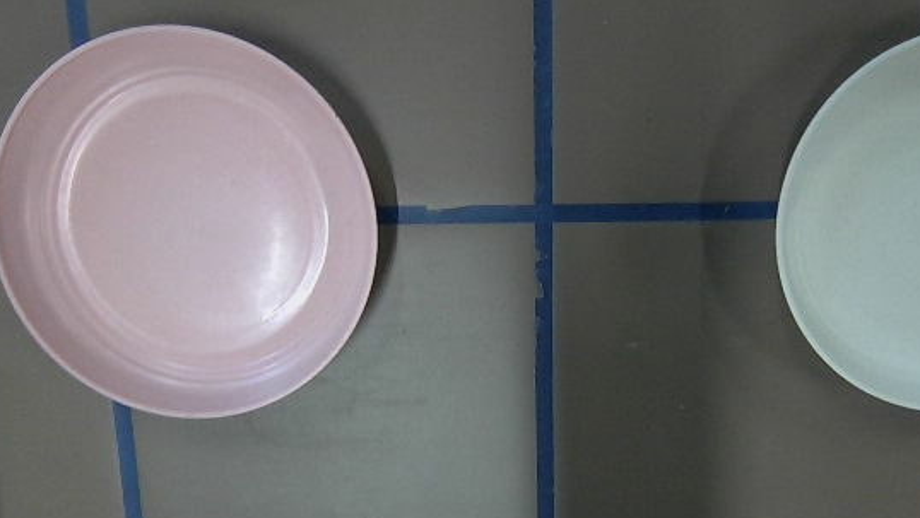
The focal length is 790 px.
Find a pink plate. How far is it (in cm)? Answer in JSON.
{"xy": [185, 223], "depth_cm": 43.3}
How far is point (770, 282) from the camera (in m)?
0.450
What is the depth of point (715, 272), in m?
0.448
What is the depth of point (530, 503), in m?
0.473
